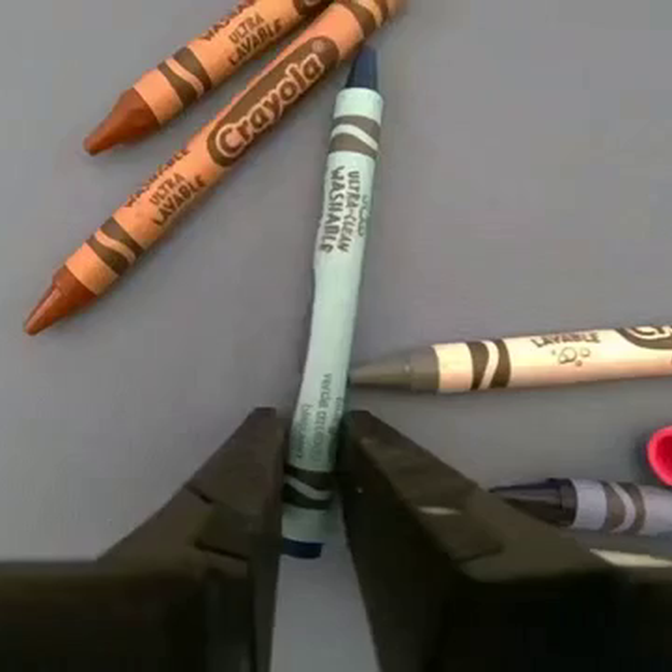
**What's the depth of the blue crayon at (331, 262) in this frame?
A: 10 cm
B: 15 cm
C: 23 cm
D: 35 cm**
A: 10 cm

**Estimate the actual length of the blue crayon at (331, 262).
A: 42 cm
B: 8 cm
C: 14 cm
D: 25 cm**
B: 8 cm

